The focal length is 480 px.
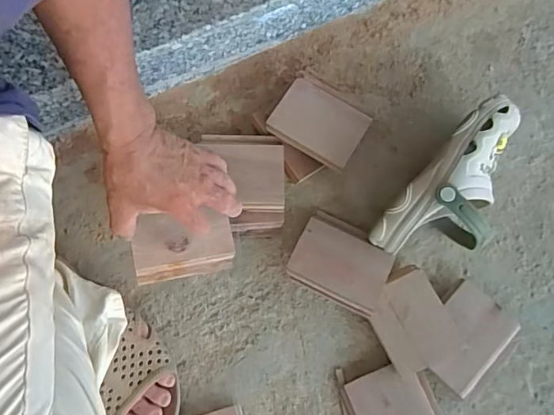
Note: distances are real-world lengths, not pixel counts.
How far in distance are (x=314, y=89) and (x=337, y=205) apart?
158 mm

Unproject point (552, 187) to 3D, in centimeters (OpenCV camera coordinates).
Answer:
(36.8, -2.7, 65.3)

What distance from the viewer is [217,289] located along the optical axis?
1.935ft

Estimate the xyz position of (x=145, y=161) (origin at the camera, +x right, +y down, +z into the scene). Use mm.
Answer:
(-128, -45, 460)

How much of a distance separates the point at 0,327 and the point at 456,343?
0.485 m

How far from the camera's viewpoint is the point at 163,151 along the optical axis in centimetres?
47.4

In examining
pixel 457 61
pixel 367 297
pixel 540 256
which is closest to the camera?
pixel 367 297

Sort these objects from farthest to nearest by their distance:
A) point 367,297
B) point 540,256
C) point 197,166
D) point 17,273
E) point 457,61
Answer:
point 457,61
point 540,256
point 367,297
point 197,166
point 17,273

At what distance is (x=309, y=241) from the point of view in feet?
1.941

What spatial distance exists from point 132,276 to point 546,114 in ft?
2.001

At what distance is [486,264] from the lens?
617 millimetres

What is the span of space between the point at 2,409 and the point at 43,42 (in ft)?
1.472

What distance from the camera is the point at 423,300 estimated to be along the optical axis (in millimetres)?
582

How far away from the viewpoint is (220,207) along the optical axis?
0.525 m

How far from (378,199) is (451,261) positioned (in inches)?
4.78

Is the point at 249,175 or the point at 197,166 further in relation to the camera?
the point at 249,175

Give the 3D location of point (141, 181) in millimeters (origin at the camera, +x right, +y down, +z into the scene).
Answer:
(-135, -26, 467)

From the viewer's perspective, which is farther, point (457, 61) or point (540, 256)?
point (457, 61)

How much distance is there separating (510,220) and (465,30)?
0.294 metres

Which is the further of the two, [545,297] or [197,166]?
[545,297]

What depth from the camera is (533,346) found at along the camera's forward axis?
1.933 ft

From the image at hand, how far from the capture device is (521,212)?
25.19 inches

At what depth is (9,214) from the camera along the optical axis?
315 mm
